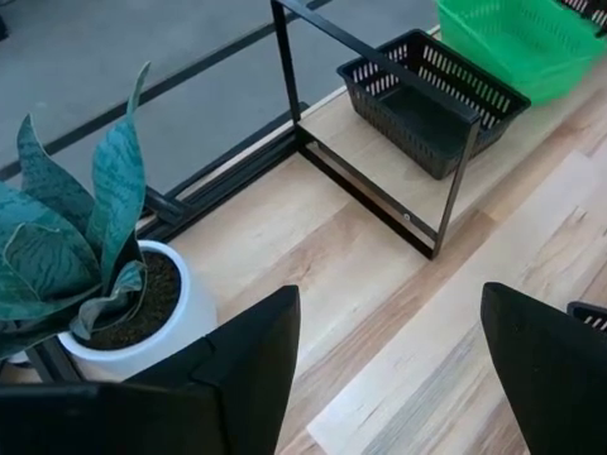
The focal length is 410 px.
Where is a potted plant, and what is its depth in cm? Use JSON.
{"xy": [52, 269], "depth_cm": 22.3}
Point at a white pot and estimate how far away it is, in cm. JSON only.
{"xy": [111, 365], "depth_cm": 28.9}
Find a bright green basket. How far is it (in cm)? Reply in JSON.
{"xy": [524, 38], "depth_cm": 49.4}
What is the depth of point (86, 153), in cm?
162.7
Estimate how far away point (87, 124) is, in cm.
171.8
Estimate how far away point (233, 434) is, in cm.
6.5
